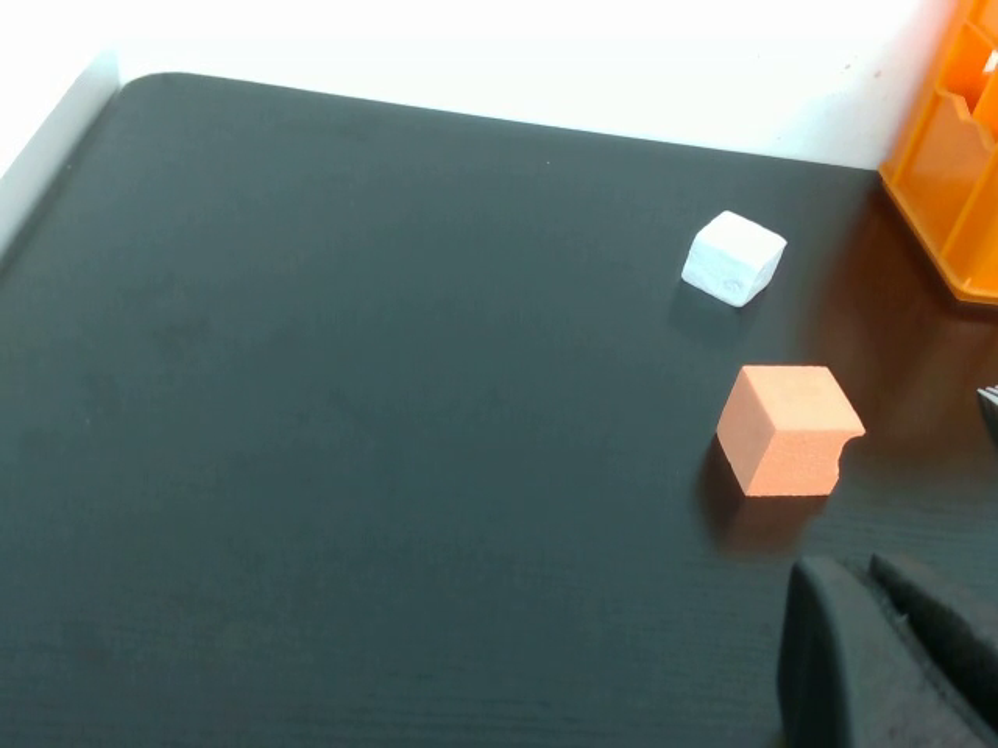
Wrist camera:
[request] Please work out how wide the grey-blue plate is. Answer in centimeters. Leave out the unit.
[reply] not visible
